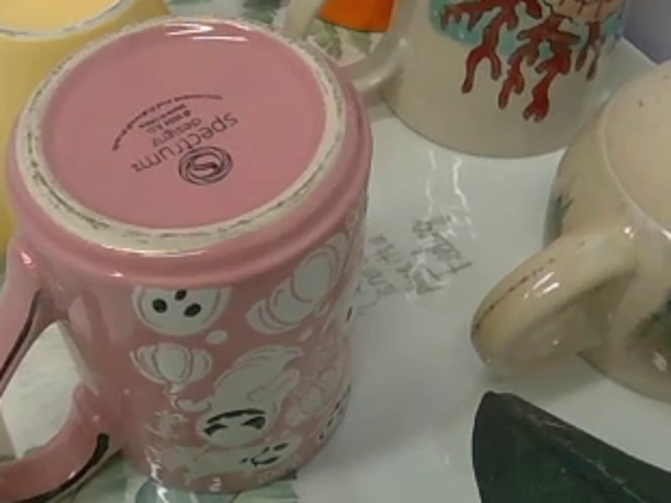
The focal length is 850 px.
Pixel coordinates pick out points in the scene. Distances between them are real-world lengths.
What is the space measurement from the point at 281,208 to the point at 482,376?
0.135 m

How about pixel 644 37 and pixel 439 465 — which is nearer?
pixel 439 465

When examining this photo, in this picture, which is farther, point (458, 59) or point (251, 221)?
point (458, 59)

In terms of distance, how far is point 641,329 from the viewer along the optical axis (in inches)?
10.03

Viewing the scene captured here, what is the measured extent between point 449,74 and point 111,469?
0.191 meters

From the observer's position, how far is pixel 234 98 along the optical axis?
0.200 metres

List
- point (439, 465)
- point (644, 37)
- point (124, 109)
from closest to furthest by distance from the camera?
point (124, 109) < point (439, 465) < point (644, 37)

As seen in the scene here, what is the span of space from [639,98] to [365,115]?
0.336 feet

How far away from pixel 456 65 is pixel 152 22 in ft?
0.490

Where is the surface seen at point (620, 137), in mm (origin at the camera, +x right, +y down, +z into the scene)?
(80, -32, 256)

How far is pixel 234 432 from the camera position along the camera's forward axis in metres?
0.224

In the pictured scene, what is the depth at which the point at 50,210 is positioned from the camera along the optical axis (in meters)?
0.174

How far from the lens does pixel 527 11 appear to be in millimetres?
309

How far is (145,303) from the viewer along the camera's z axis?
174 millimetres

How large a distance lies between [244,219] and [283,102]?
0.119 feet

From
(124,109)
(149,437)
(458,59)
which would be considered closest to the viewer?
(124,109)

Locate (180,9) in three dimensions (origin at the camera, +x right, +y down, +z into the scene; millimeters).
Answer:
(-75, -116, 409)

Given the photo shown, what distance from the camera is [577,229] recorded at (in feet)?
0.823

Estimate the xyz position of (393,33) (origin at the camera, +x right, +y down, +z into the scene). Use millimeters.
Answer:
(22, -85, 343)

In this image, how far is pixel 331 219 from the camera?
18.2cm

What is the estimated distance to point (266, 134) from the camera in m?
0.192

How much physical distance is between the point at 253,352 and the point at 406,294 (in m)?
0.120

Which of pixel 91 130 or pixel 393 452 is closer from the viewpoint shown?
pixel 91 130
